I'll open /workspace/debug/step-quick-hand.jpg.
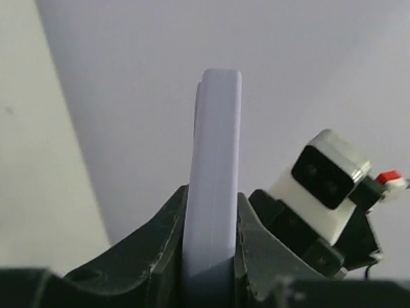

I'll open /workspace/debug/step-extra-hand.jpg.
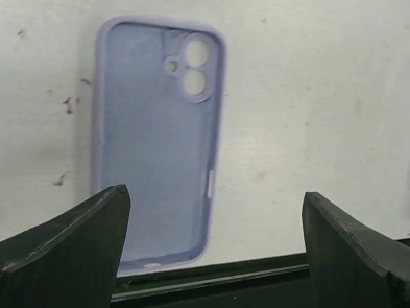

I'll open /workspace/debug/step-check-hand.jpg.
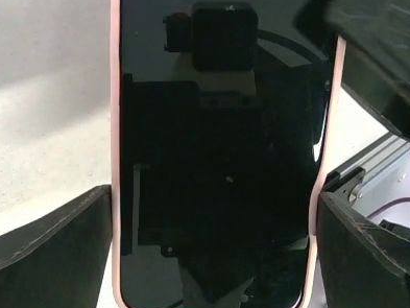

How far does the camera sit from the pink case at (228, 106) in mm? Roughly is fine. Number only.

132

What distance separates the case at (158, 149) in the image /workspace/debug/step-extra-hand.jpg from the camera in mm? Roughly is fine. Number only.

254

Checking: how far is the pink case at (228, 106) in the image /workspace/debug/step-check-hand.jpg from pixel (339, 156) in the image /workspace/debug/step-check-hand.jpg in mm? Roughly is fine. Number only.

374

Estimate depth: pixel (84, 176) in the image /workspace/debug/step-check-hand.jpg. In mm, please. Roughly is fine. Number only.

235

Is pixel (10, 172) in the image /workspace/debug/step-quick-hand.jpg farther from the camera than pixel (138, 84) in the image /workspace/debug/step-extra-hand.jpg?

yes

